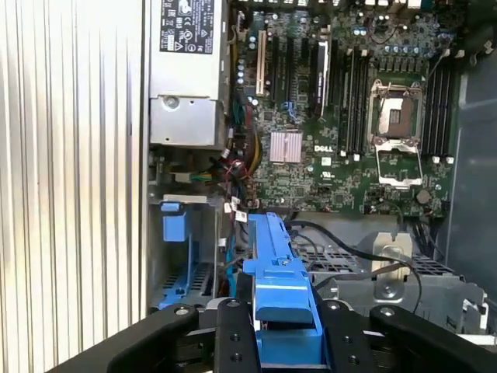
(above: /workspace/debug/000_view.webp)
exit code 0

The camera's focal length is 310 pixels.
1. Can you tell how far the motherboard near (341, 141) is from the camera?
~43.6 cm.
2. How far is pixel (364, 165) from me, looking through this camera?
~44.6 cm.
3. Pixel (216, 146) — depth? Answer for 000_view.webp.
~33.2 cm.
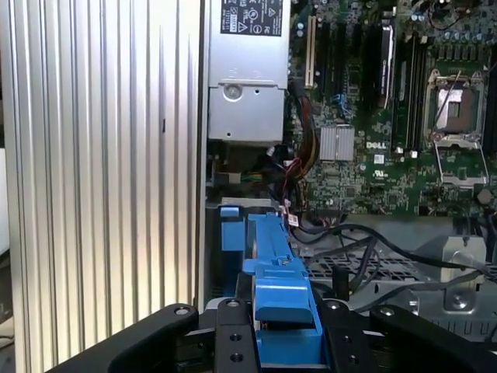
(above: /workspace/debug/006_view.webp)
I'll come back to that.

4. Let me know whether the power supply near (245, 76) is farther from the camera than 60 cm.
Nope.
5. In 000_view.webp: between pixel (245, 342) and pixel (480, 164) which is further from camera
Pixel (480, 164).
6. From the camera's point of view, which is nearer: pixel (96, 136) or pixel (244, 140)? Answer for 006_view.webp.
Pixel (244, 140).
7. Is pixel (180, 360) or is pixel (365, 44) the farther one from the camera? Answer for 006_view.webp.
Pixel (365, 44).
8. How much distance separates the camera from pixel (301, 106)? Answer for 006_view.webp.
~33.1 cm.
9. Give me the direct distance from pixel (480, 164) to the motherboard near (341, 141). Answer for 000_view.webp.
~17.9 cm.
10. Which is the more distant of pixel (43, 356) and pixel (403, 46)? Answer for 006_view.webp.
Pixel (43, 356).
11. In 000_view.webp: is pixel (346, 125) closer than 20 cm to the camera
Nope.
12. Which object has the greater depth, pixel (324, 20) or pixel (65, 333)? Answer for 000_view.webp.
Pixel (65, 333).
